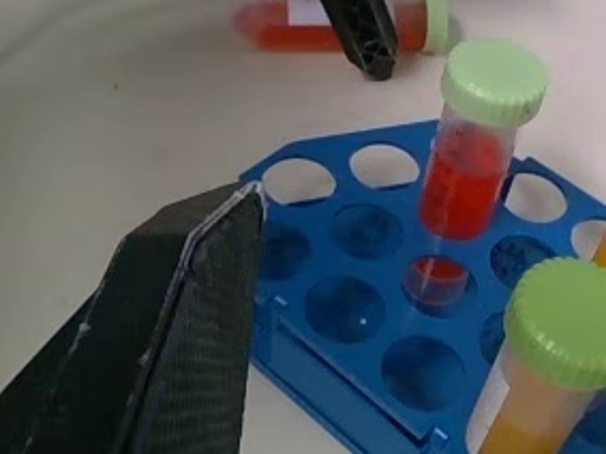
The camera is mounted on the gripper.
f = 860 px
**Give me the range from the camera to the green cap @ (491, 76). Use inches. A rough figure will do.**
11 inches

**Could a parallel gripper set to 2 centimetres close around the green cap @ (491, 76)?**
No

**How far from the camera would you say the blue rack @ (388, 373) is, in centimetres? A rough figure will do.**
28 centimetres

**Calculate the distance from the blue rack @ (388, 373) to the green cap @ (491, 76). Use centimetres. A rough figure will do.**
10 centimetres

